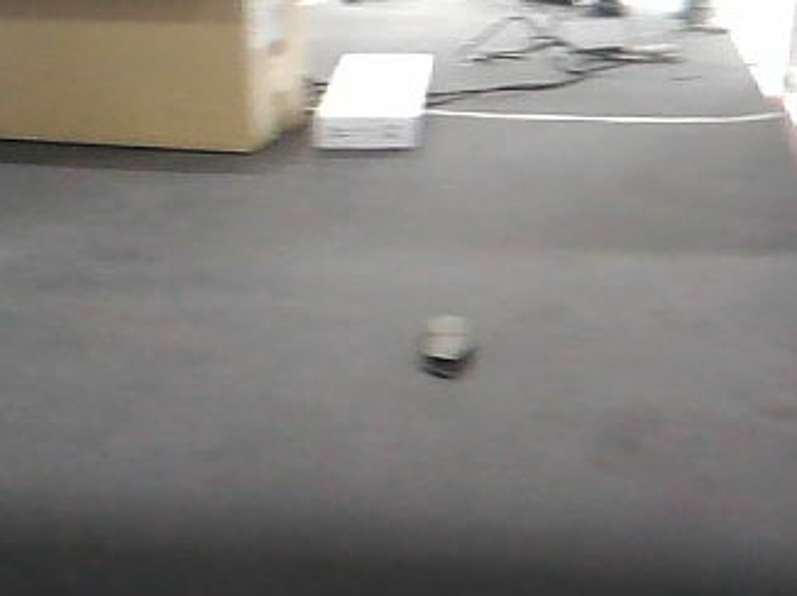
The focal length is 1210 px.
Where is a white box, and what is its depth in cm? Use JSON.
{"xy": [372, 103], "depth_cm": 175.8}
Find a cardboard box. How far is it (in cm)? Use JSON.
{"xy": [67, 47], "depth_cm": 165.1}
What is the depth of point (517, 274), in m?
1.184
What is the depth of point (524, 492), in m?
0.694
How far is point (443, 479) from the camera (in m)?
0.709
